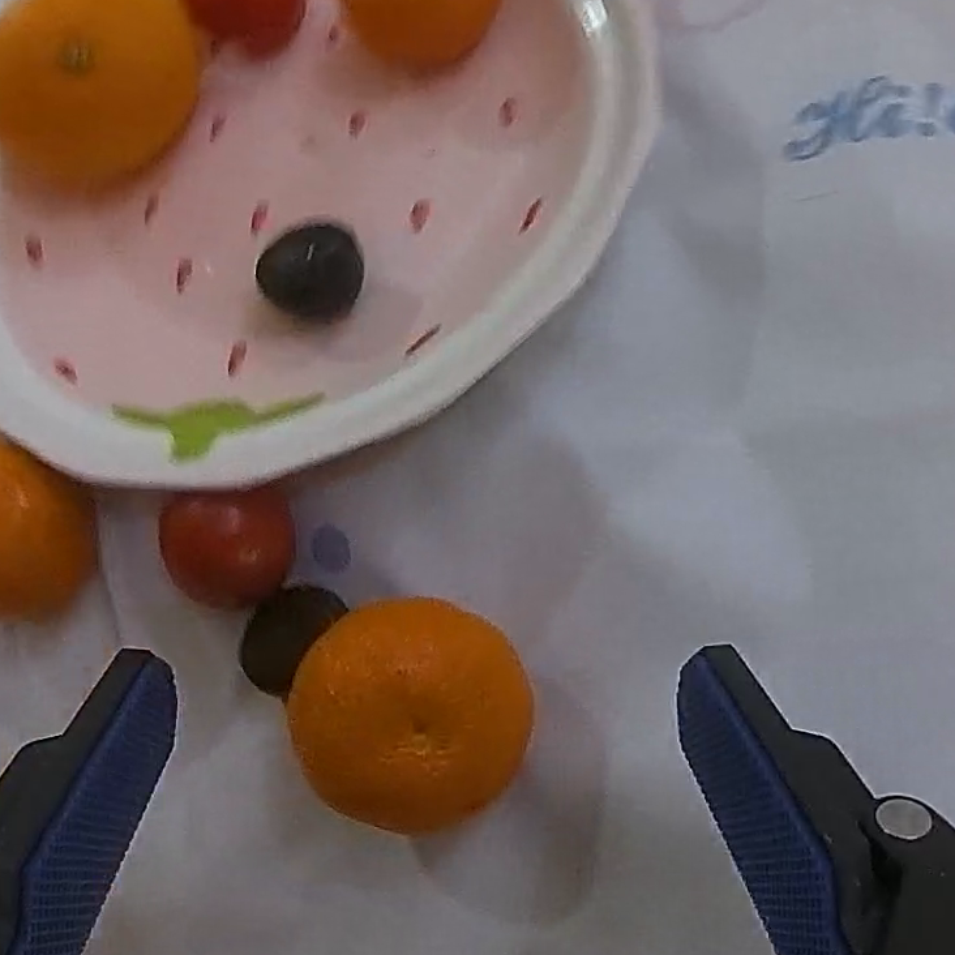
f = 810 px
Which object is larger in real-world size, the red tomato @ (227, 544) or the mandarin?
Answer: The mandarin.
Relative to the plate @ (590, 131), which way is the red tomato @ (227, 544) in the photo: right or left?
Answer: Left.
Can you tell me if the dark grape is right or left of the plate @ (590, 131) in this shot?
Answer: Left.
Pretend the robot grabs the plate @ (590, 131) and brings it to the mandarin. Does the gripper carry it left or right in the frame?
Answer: Left.
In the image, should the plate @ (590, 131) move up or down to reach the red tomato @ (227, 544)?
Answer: Down.
